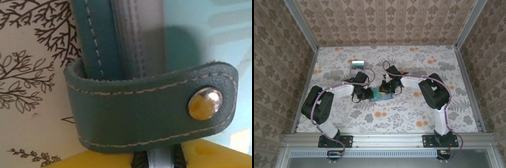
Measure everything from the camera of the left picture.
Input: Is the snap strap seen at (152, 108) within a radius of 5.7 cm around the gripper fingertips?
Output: Yes.
